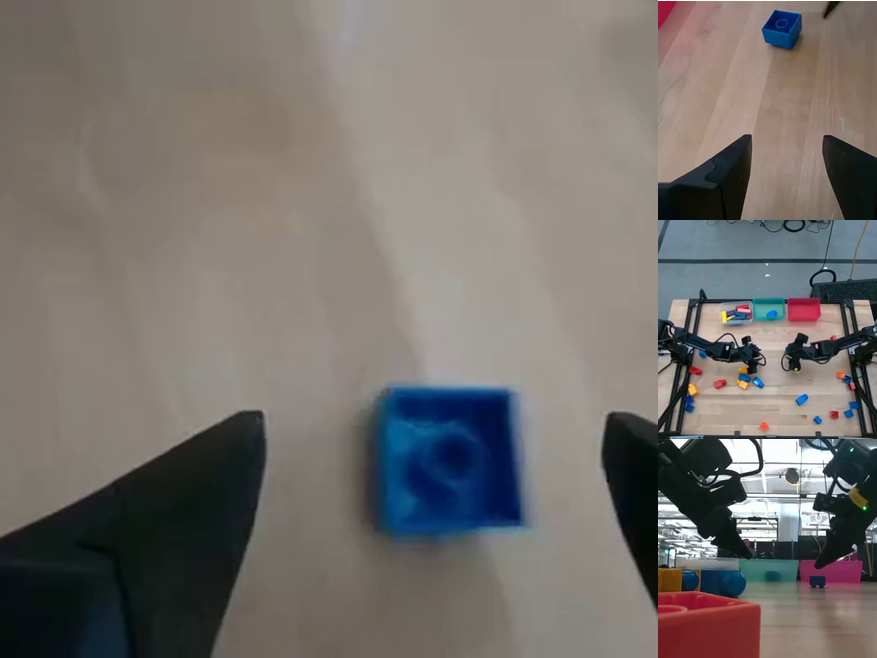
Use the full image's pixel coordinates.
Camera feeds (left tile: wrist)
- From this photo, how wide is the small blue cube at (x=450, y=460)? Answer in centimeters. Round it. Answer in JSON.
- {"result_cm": 4}
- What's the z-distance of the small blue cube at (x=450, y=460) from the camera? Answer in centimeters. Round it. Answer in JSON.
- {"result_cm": 14}
